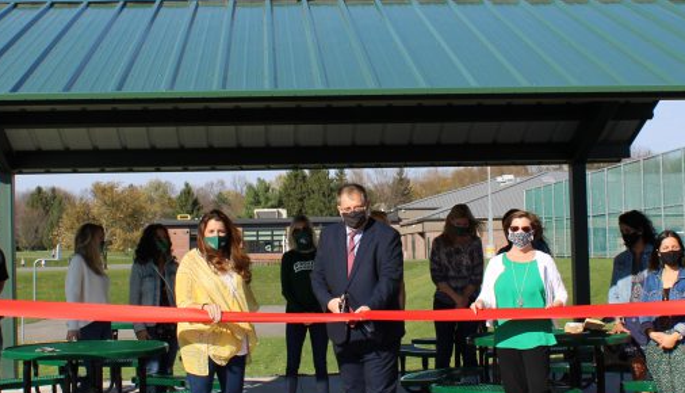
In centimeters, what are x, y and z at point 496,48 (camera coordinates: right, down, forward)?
(120, -116, 848)

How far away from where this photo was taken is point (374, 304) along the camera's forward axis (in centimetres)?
729

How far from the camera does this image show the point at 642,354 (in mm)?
8304

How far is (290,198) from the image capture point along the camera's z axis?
72048mm

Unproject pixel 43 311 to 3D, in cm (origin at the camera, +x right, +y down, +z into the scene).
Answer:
(-213, 82, 765)

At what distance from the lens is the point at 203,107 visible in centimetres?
890

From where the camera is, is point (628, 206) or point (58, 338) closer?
point (58, 338)

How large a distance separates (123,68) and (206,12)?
2.47 meters

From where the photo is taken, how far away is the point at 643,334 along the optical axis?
780cm

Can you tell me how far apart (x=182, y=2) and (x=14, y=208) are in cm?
336

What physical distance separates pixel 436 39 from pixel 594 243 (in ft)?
94.1

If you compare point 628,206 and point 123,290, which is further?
point 123,290

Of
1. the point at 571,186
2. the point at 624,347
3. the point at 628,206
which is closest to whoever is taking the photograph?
the point at 624,347

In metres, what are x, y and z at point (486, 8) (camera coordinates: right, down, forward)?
(1.34, -1.74, 10.11)

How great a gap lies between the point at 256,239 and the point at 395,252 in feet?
164

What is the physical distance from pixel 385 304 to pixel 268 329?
16.3 metres

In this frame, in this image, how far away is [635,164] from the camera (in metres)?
31.7

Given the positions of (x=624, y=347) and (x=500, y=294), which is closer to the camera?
(x=500, y=294)

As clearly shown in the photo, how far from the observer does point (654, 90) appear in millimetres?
7289

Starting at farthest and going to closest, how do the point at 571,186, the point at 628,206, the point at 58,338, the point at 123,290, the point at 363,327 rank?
the point at 123,290, the point at 628,206, the point at 58,338, the point at 571,186, the point at 363,327

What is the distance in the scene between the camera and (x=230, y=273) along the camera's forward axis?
24.1ft

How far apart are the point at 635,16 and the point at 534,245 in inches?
104

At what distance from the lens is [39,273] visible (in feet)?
158
